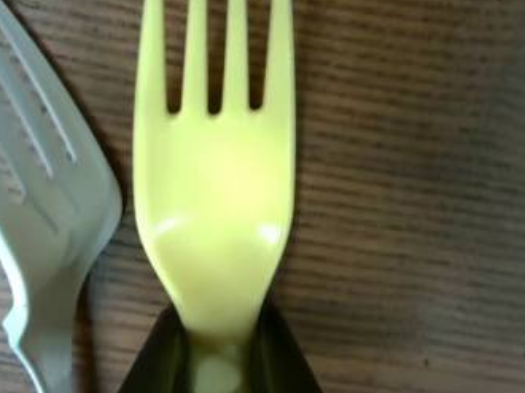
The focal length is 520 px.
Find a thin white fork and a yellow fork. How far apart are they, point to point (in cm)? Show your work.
Thin white fork: at (50, 228), depth ≈ 8.3 cm
Yellow fork: at (212, 158), depth ≈ 8.0 cm
Difference in the image plane ≈ 2.8 cm
Depth difference = 8.3 - 8.0 = 0.3 cm
Straight-line distance = √(difference in the image plane² + depth difference²) = √(2.8² + 0.3²) = 2.8 cm
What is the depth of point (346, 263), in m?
0.09
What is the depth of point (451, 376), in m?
0.10
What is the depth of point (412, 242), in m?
0.09
